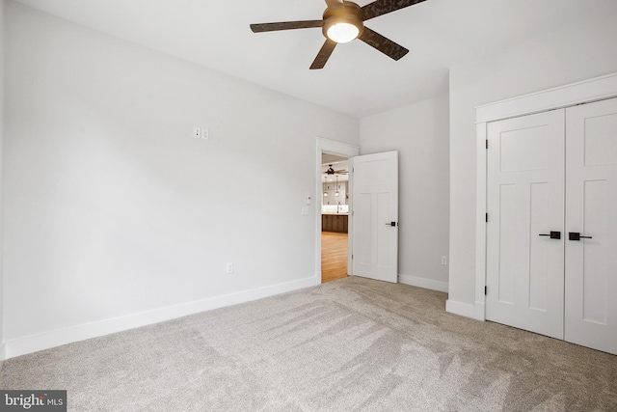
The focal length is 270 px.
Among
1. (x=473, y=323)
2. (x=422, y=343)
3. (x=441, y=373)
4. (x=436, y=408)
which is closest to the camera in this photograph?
(x=436, y=408)

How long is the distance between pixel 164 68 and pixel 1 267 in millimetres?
2257

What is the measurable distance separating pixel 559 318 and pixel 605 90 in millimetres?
2040

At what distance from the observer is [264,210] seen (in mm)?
3732

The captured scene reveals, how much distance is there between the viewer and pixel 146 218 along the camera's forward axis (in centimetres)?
278

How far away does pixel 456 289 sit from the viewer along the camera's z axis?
3166mm

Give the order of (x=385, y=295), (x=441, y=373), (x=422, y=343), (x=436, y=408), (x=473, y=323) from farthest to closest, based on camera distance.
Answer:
(x=385, y=295) → (x=473, y=323) → (x=422, y=343) → (x=441, y=373) → (x=436, y=408)

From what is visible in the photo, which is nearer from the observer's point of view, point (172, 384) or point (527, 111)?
point (172, 384)

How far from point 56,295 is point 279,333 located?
1943 millimetres

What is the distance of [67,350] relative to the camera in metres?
2.25

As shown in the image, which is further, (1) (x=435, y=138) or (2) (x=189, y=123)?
(1) (x=435, y=138)

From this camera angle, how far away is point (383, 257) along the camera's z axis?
4.52 metres

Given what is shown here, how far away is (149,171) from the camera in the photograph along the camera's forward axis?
2.80m

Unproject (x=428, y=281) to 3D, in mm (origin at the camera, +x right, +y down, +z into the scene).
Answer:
(1822, 1141, 4137)

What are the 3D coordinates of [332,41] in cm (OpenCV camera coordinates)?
(18, -126, 209)

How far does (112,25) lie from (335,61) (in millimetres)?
2171

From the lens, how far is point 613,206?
2.28 m

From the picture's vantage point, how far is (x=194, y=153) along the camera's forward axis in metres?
3.09

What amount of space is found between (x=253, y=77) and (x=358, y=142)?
233 centimetres

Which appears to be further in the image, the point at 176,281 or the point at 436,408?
the point at 176,281

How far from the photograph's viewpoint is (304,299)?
3.56m

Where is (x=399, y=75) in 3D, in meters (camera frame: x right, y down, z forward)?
(1.14, -1.62, 3.40)

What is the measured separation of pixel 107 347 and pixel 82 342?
30 cm
